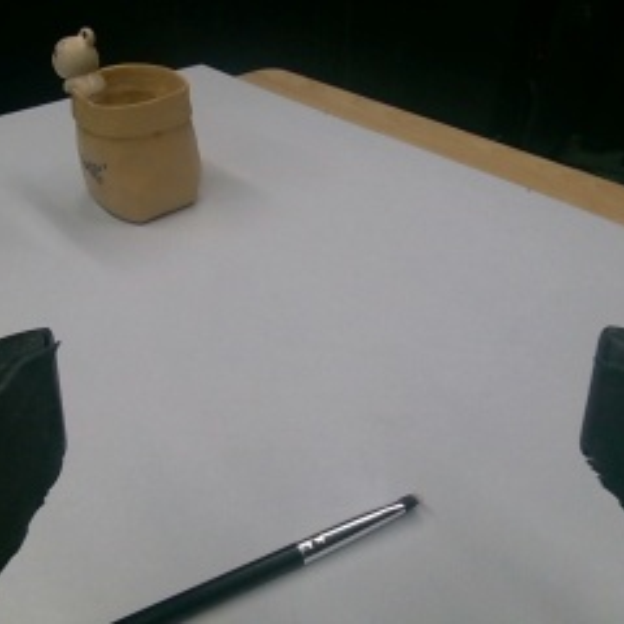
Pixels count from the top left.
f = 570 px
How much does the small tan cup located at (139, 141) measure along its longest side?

10 cm

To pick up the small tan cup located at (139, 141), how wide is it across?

7 cm

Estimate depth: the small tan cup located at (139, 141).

33 cm

